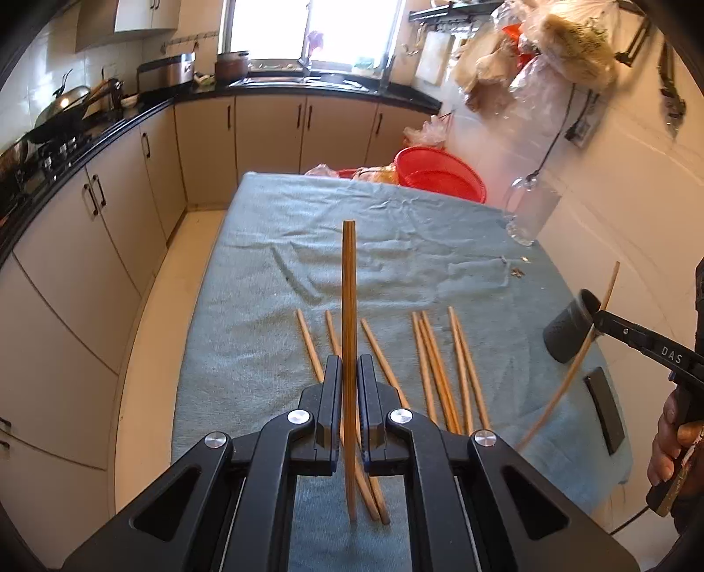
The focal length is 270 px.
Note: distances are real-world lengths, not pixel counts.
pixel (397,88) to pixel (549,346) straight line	1773 millimeters
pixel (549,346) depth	342 millimeters
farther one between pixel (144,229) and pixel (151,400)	Pixel (144,229)
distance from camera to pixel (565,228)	566 millimeters
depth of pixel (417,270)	395 millimeters
